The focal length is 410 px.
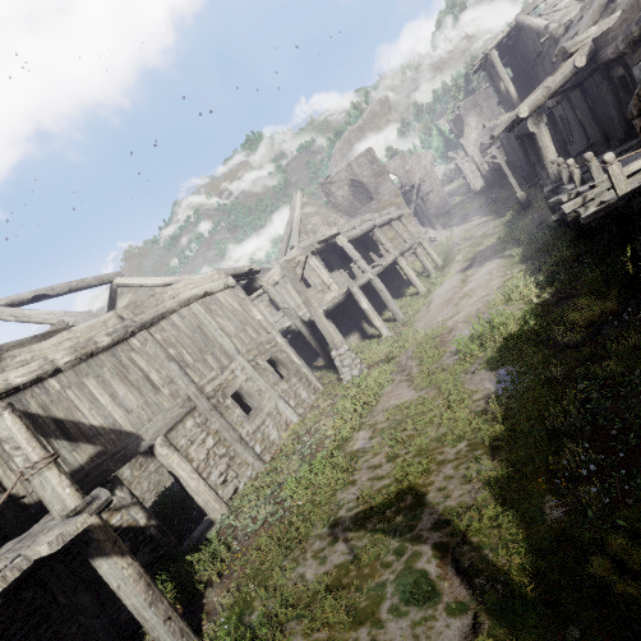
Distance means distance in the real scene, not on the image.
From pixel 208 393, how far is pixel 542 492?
8.78m

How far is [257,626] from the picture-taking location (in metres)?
5.02

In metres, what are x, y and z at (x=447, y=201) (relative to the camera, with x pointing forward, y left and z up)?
(59.71, -18.22, 17.14)

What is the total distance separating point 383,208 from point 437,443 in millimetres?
34721

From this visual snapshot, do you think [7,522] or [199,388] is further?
[199,388]

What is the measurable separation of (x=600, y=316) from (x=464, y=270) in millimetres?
14171

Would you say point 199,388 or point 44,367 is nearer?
point 44,367

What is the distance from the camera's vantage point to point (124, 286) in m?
16.6

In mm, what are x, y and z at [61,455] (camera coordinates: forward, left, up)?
(7853, 5096, -2656)

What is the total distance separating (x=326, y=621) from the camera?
4.62 metres

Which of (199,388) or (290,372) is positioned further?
(290,372)

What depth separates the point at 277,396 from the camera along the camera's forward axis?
43.5 ft

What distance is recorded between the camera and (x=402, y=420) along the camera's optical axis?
27.8ft

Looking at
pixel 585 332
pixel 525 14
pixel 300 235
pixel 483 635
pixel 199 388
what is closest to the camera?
pixel 483 635

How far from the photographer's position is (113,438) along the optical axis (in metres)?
8.75

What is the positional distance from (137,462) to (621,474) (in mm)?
18849

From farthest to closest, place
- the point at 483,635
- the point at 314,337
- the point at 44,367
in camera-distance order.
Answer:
the point at 314,337, the point at 44,367, the point at 483,635

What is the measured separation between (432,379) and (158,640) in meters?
6.99

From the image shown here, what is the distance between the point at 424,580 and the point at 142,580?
399cm

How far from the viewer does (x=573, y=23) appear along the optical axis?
61.1 ft

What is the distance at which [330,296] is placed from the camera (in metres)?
20.0

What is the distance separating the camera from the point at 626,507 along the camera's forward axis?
4.08 m

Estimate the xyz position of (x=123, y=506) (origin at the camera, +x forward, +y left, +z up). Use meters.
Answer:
(8.13, 4.02, -3.78)
